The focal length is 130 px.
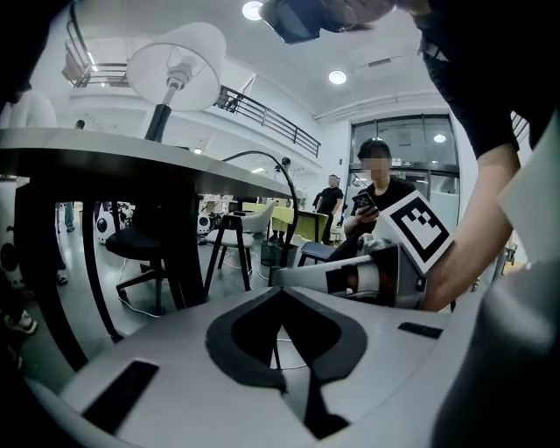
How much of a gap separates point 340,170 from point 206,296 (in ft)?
15.698

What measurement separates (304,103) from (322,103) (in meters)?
0.629

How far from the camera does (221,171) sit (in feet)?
0.406

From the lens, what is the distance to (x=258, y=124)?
10.125 feet

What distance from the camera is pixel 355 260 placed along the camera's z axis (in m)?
0.102

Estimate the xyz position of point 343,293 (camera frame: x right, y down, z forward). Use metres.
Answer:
(0.053, 0.059, 0.097)

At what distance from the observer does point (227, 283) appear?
43.20 inches

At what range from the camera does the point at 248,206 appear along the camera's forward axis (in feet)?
6.358

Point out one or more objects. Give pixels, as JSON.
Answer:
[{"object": "table", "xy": [131, 163]}, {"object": "phone", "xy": [364, 202]}]

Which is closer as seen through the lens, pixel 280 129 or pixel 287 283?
pixel 287 283

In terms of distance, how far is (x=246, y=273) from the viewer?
894 millimetres

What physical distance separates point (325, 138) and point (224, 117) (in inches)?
147.18

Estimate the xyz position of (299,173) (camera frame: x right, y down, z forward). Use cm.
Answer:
(80.2, -204.8, 515.6)

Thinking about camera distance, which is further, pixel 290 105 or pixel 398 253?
pixel 290 105

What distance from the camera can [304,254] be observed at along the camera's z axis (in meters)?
0.986

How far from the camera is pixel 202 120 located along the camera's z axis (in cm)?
218.3

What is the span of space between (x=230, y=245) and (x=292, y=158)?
12.569 ft

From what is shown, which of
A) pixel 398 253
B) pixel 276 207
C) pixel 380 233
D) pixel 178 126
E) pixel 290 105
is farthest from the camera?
pixel 290 105
